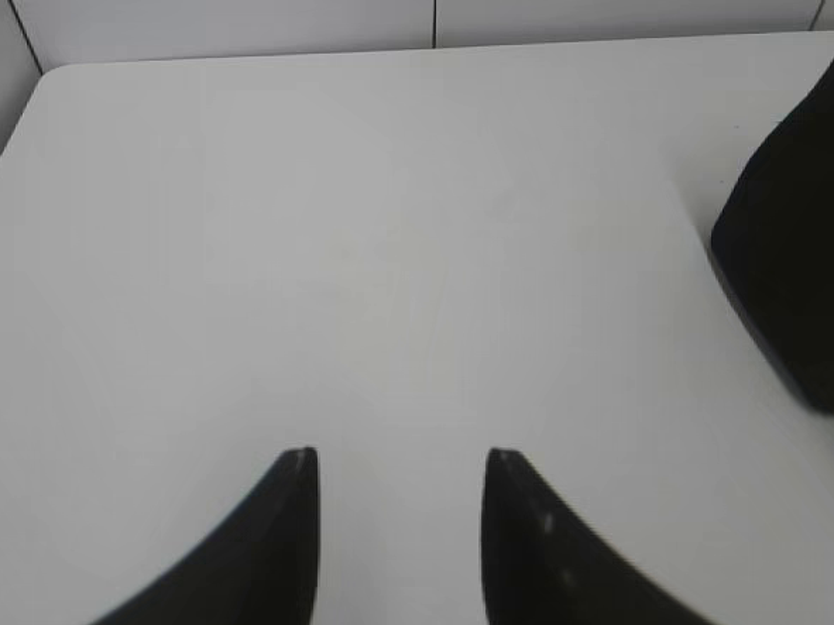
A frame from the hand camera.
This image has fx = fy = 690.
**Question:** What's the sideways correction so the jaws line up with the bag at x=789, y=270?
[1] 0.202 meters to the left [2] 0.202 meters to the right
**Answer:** 2

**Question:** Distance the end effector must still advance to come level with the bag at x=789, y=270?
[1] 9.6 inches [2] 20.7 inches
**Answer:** 1

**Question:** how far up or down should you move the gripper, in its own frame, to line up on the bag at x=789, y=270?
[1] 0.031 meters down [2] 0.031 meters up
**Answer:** 1

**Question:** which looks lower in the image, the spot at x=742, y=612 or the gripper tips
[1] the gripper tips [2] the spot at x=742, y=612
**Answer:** 2

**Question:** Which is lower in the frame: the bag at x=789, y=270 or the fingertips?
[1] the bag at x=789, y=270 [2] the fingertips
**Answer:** 2

